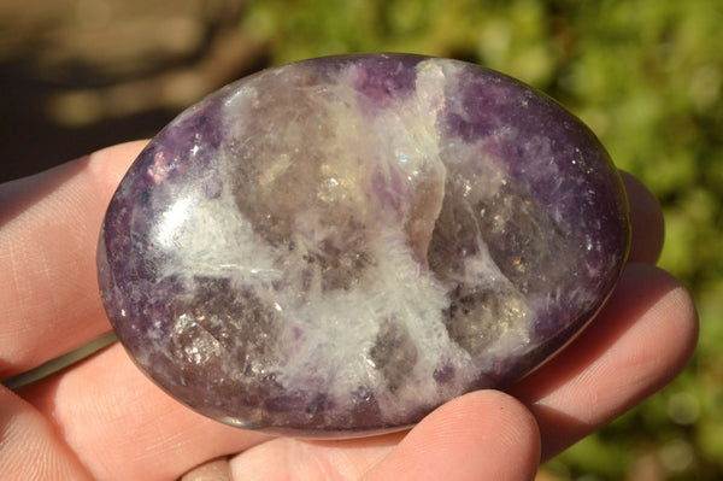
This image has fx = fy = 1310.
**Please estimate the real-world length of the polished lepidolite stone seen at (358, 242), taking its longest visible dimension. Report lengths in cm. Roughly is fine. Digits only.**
7

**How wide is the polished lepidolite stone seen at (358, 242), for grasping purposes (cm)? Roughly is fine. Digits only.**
5

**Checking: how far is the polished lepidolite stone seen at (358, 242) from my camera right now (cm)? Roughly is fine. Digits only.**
16

